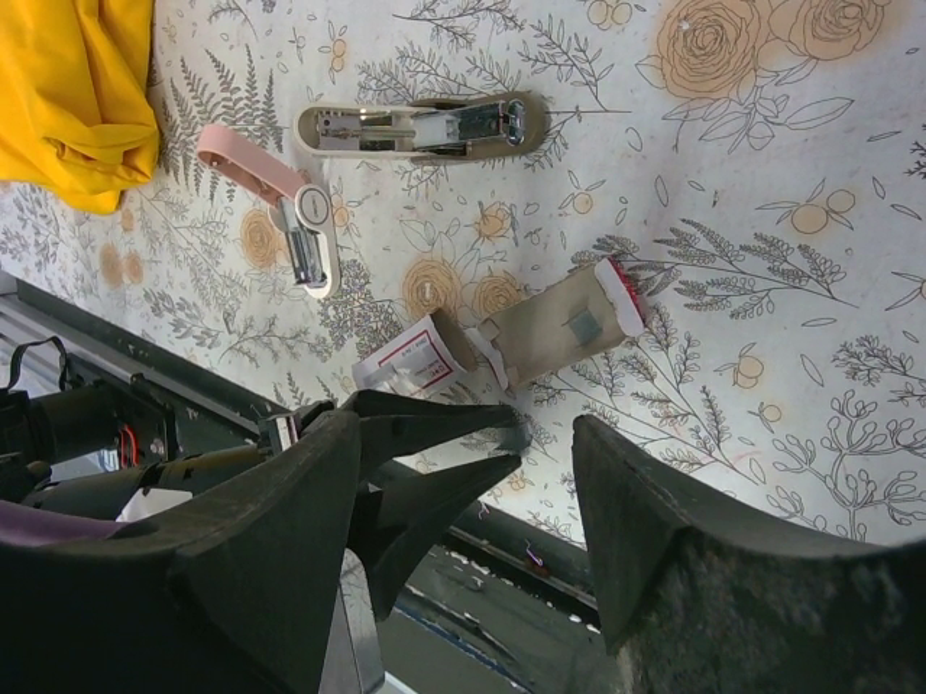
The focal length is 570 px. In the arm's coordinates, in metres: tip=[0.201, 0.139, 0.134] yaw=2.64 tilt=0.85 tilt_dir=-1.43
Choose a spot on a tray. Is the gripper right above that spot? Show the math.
Tray: at (565, 327)
Spot straight below the gripper: (627, 343)
Error right in the image ≈ -0.031 m
Error up in the image ≈ 0.003 m
Image right, in the arm's axes = (cos(yaw), sin(yaw)) = (cos(2.64), sin(2.64)) = (-0.877, 0.481)
Image up, in the arm's axes = (-sin(yaw), cos(yaw)) = (-0.481, -0.877)
Move = error right · image right + error up · image up = -0.031 · (-0.877, 0.481) + 0.003 · (-0.481, -0.877) = (0.026, -0.018) m
Target = tip + move = (0.201, 0.139) + (0.026, -0.018) = (0.227, 0.121) m
Distance to move = √(0.026² + (-0.018)²) = 0.032 m
Lined up (within 0.02 m)? 0.032 ≥ 0.02, so no
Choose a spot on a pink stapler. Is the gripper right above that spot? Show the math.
Pink stapler: at (266, 182)
Spot straight below the gripper: (627, 343)
Error right in the image ≈ -0.189 m
Error up in the image ≈ 0.073 m
Image right, in the arm's axes = (cos(yaw), sin(yaw)) = (cos(2.64), sin(2.64)) = (-0.877, 0.481)
Image up, in the arm's axes = (-sin(yaw), cos(yaw)) = (-0.481, -0.877)
Move = error right · image right + error up · image up = -0.189 · (-0.877, 0.481) + 0.073 · (-0.481, -0.877) = (0.131, -0.155) m
Target = tip + move = (0.201, 0.139) + (0.131, -0.155) = (0.332, -0.016) m
Distance to move = √(0.131² + (-0.155)²) = 0.203 m
Lined up (within 0.02 m)? 0.203 ≥ 0.02, so no
